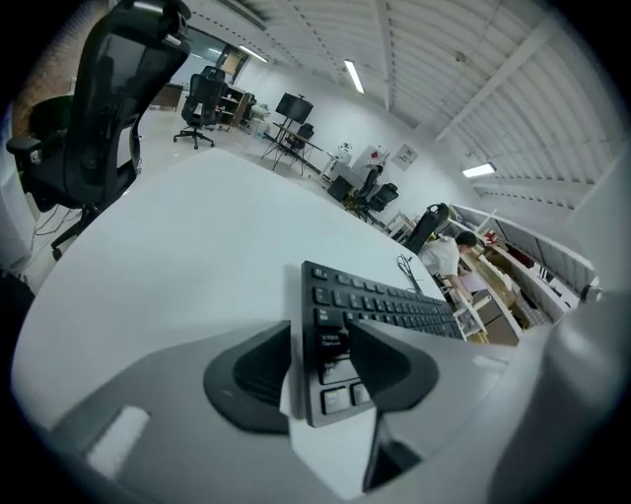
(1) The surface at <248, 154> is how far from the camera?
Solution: That's 2.3 meters.
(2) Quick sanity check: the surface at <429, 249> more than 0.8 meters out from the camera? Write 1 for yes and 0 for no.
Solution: 1
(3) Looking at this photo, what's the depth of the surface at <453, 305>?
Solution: Maybe 1.5 meters.
